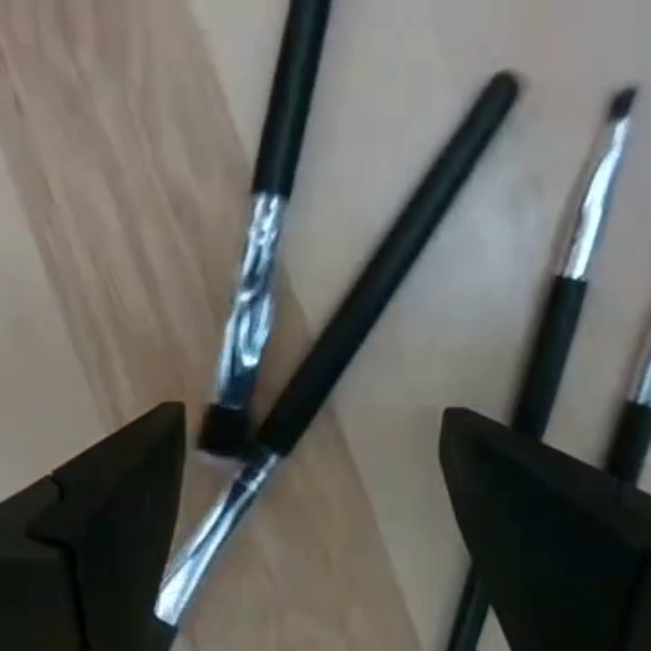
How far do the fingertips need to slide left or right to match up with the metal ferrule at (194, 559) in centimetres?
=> left: 2.4
